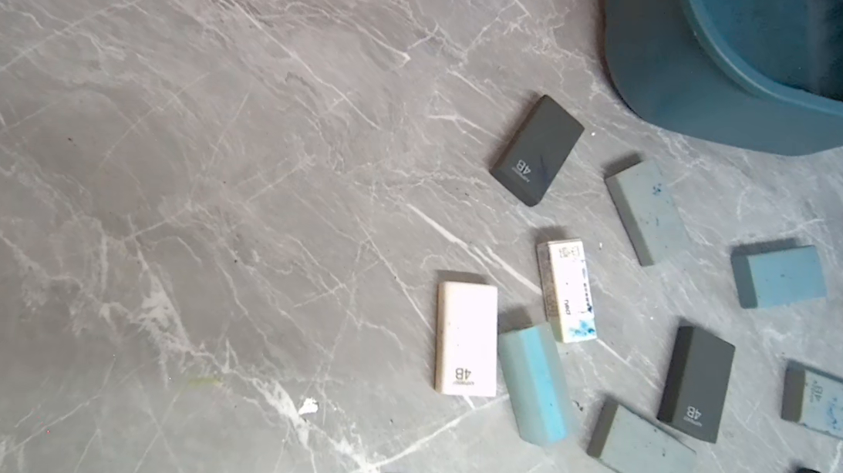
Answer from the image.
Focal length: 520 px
Question: For someone being photographed and looking back at this camera, is the small printed box at 562,254 on their left or right?
Answer: Left

Question: Someone directly in front of the camera, looking back at it, wants to face the dark teal storage box at 798,17. Should they turn left or right?
Answer: Left

Question: Facing the same way as the lens, would the small printed box at 562,254 be off to your left or right?
Answer: Right

